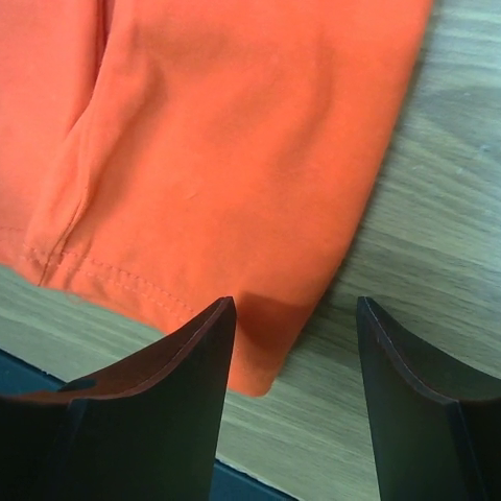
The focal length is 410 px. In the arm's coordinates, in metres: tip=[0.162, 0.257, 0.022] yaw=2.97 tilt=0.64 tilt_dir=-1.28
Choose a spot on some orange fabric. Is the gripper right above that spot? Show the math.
Orange fabric: at (179, 151)
Where the gripper would land: (296, 303)
Gap right in the picture ~ -0.044 m
Gap up in the picture ~ 0.054 m
Picture right, in the arm's axes = (cos(yaw), sin(yaw)) = (cos(2.97), sin(2.97)) = (-0.985, 0.171)
Picture up, in the arm's axes = (-sin(yaw), cos(yaw)) = (-0.171, -0.985)
Move = gap right * picture right + gap up * picture up = -0.044 * (-0.985, 0.171) + 0.054 * (-0.171, -0.985) = (0.034, -0.061) m
New position = tip + move = (0.162, 0.257) + (0.034, -0.061) = (0.196, 0.196) m
Length of the move = sqrt(0.034**2 + (-0.061)**2) = 0.070 m
Lined up (within 0.02 m)? 0.070 >= 0.02, so no
